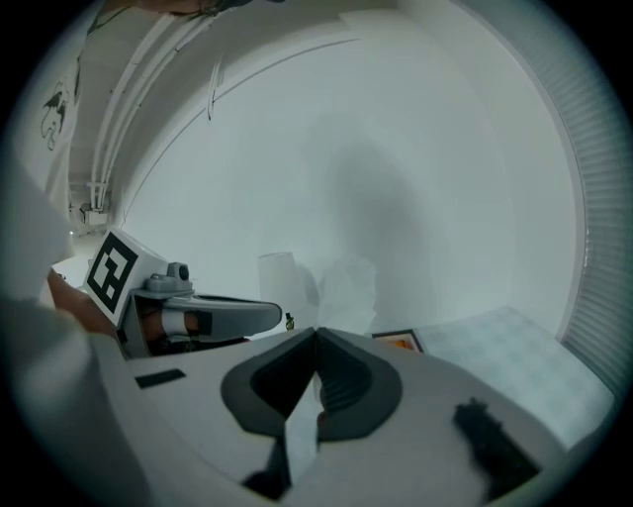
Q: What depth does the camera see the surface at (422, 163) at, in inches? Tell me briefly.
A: The surface at (422, 163) appears at a camera distance of 15.8 in.
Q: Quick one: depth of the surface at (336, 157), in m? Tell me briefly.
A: The camera sees the surface at (336, 157) at a depth of 0.469 m.
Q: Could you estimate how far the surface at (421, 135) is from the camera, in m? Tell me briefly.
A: Measured from the camera, the surface at (421, 135) is 0.383 m away.
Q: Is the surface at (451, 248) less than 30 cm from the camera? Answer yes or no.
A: no
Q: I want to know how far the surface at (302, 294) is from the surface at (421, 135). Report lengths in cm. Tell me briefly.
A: The distance from the surface at (302, 294) to the surface at (421, 135) is 69.6 cm.
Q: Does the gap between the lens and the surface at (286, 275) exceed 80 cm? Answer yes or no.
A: no
